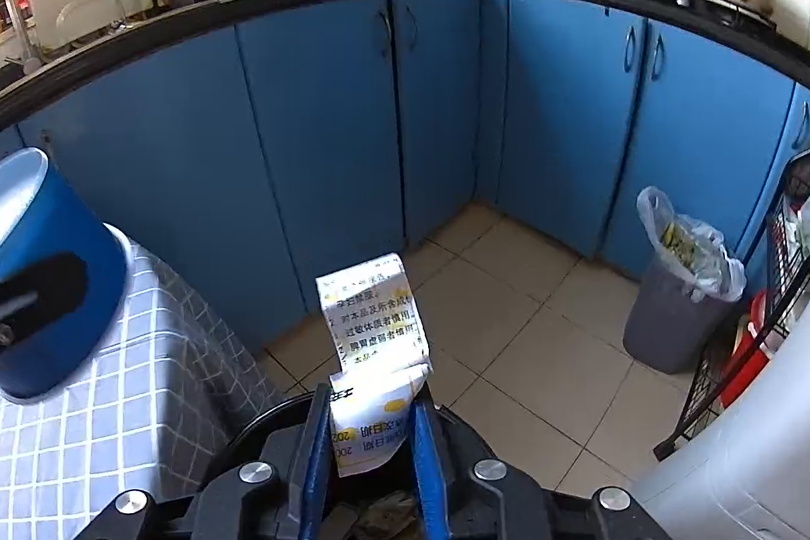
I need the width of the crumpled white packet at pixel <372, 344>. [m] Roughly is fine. Around 0.03 metres.
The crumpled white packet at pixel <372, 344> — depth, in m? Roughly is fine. Around 0.13 metres.
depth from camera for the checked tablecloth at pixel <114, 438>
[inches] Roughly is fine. Around 8 inches.
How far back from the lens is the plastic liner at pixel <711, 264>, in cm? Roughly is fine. Around 66 centimetres.
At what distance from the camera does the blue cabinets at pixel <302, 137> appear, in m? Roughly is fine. Around 0.77 metres.
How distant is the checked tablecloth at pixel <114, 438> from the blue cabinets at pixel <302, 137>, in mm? Around 680 millimetres.
